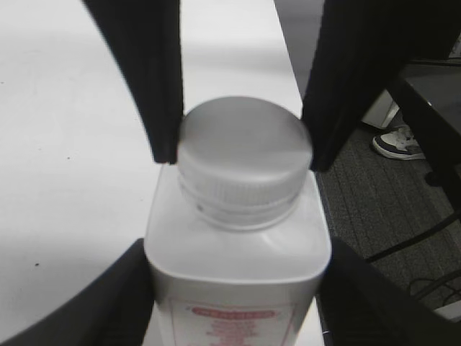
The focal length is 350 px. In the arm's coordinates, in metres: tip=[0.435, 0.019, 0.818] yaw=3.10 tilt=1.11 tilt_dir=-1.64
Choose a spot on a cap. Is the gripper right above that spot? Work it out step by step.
Cap: pixel (245, 155)
Where the gripper would land: (238, 266)
Gap right in the image ≈ -0.002 m
Gap up in the image ≈ 0.009 m
Image right, in the arm's axes = (cos(yaw), sin(yaw)) = (cos(3.10), sin(3.10)) = (-0.999, 0.042)
Image up, in the arm's axes = (-sin(yaw), cos(yaw)) = (-0.042, -0.999)
Move = gap right × image right + gap up × image up = -0.002 × (-0.999, 0.042) + 0.009 × (-0.042, -0.999) = (0.002, -0.009) m
Target = tip + move = (0.435, 0.019) + (0.002, -0.009) = (0.437, 0.010) m
Length of the move = √(0.002² + (-0.009)²) = 0.009 m
Lined up (within 0.02 m)? 0.009 < 0.02, so yes
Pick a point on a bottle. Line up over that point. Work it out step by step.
Bottle: pixel (238, 245)
Where the gripper would land: (238, 266)
Gap right in the image ≈ -0.003 m
Gap up in the image ≈ -0.005 m (measured in the arm's xy plane; from this camera angle, the point appears above the landing spot)
Image right, in the arm's axes = (cos(yaw), sin(yaw)) = (cos(3.10), sin(3.10)) = (-0.999, 0.042)
Image up, in the arm's axes = (-sin(yaw), cos(yaw)) = (-0.042, -0.999)
Move = gap right × image right + gap up × image up = -0.003 × (-0.999, 0.042) + (-0.005) × (-0.042, -0.999) = (0.003, 0.005) m
Target = tip + move = (0.435, 0.019) + (0.003, 0.005) = (0.438, 0.024) m
Length of the move = √(0.003² + 0.005²) = 0.006 m
Lined up before the move (within 0.02 m)? 0.006 < 0.02, so yes
